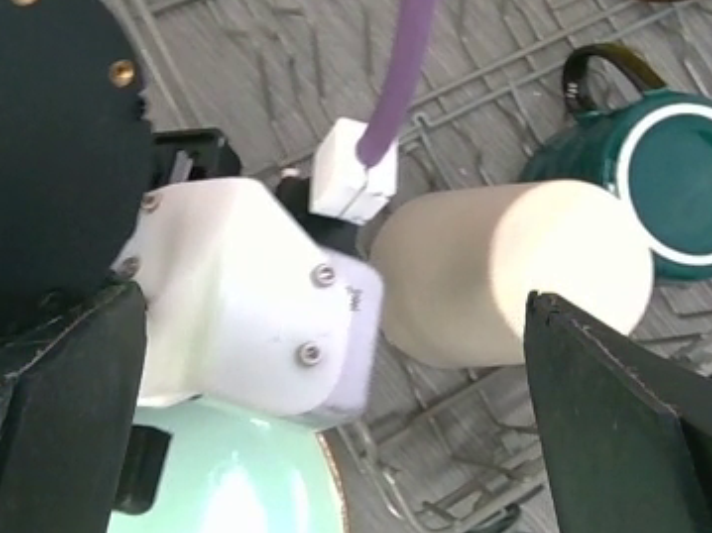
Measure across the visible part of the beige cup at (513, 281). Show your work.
True size ≈ 6.0 cm
Edges: (503, 187), (523, 360)
Size in pixels = √((523 − 503)² + (360 − 187)²) = 174 px
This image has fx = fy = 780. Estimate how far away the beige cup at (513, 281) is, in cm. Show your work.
Distance = focal length × true size / size in pixels = 780 × 6.0 / 174 = 26.9 cm
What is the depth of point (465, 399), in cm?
38.2
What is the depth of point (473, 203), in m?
0.291
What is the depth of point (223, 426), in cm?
33.4
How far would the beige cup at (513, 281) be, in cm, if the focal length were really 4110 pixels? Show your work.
Distance = focal length × true size / size in pixels = 4110 × 6.0 / 174 = 141.7 cm
